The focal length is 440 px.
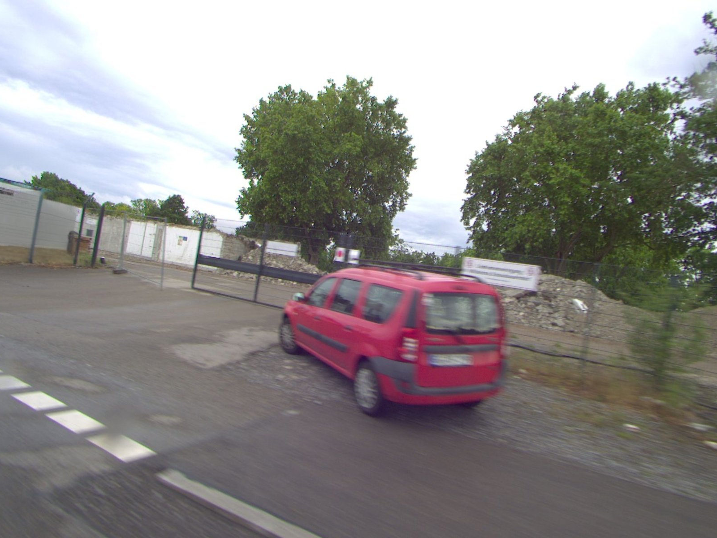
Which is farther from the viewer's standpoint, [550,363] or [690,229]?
[690,229]

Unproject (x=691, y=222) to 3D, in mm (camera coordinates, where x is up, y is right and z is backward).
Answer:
(3219, 23930, -31148)

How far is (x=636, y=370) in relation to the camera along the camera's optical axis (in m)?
6.91

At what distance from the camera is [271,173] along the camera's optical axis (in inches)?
1881

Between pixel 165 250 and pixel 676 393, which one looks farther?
pixel 165 250

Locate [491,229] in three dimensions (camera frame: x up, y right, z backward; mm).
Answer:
(3431, 12036, -39860)

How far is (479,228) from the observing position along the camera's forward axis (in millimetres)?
39432

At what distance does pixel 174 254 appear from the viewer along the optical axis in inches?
1176

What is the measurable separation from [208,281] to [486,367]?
12.8 metres

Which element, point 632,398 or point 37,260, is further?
point 37,260

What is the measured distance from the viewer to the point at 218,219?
1297 cm

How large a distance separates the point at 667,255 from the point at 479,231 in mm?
15698

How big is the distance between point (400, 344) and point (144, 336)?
5.21m

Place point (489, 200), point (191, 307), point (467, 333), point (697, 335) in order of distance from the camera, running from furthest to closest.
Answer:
point (489, 200)
point (191, 307)
point (697, 335)
point (467, 333)

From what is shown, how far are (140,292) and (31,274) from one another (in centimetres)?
410

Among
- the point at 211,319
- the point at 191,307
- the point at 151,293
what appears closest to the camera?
the point at 211,319

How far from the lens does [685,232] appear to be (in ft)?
108

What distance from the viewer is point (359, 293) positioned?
644cm

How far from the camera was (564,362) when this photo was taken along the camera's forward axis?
8768 millimetres

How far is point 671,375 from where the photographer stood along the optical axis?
23.8ft

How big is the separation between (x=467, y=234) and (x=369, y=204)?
19060mm

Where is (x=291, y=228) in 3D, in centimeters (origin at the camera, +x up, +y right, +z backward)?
(499, -865, -5724)

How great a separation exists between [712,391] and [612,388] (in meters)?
2.09
